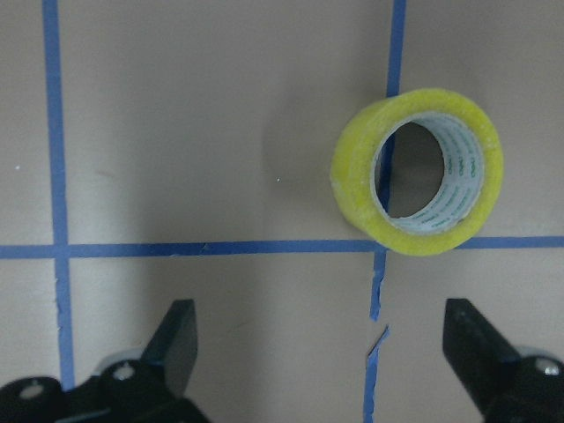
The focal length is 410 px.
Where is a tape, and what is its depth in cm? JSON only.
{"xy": [461, 206], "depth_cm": 29.2}
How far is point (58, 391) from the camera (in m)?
0.096
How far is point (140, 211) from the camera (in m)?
0.298
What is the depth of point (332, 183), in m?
0.303
